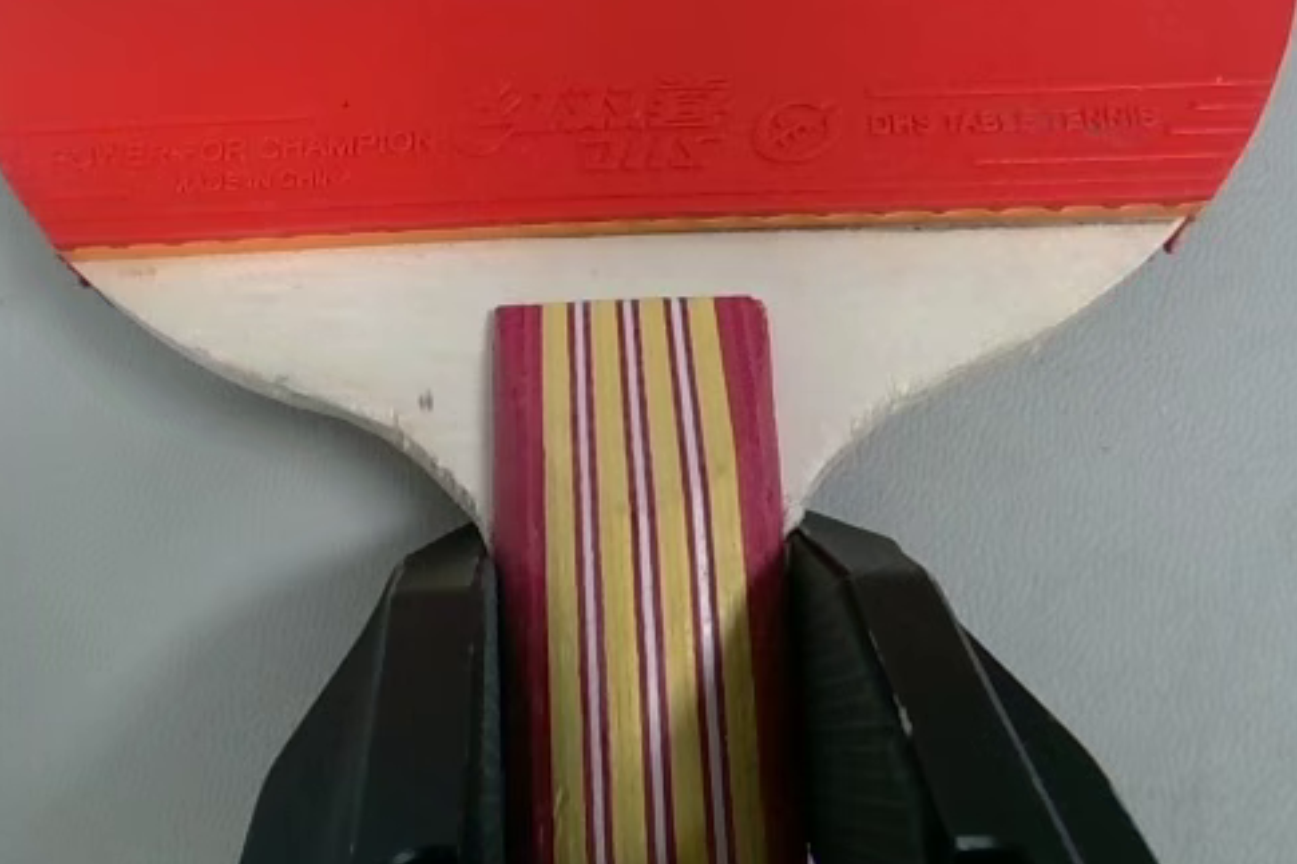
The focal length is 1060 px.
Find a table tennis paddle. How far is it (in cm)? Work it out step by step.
Position in the image: (332, 84)
Opposite edges: (49, 239), (1167, 239)
Apparent size = 1167 − 49 = 1118 px
True size ≈ 10.9 cm
Distance from the camera = focal length × true size / apparent size = 1060 × 10.9 / 1118 = 10.3 cm
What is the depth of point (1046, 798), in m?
0.06
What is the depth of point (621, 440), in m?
0.09
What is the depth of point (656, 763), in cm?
7.7
